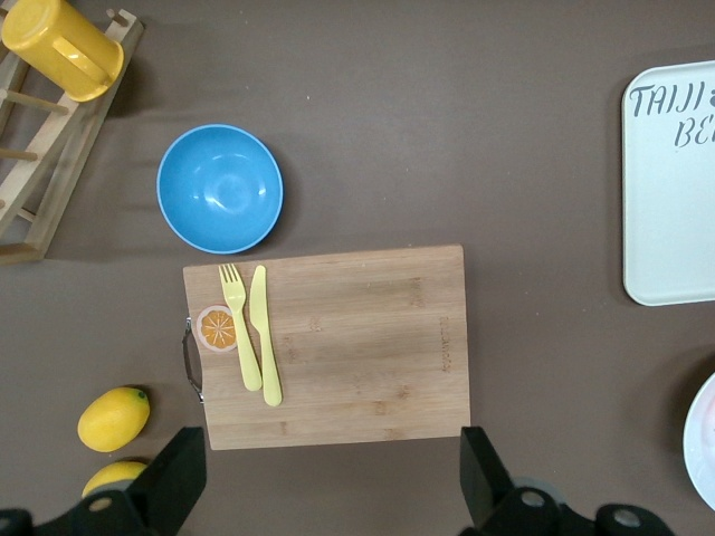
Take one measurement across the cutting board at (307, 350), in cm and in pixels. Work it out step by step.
True span ≈ 32.2 cm
Endpoints: (200, 357), (466, 340)
Span in the image = √((466 − 200)² + (357 − 340)²) = 267 px
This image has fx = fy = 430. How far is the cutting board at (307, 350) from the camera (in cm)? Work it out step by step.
Distance from the camera = focal length × true span ÷ span in the image = 430 × 32.2 ÷ 267 = 51.9 cm
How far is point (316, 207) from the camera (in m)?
0.507
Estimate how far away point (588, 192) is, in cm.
49.6
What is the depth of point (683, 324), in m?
0.518
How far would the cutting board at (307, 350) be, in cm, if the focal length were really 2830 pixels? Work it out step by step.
Distance from the camera = focal length × true span ÷ span in the image = 2830 × 32.2 ÷ 267 = 341.3 cm
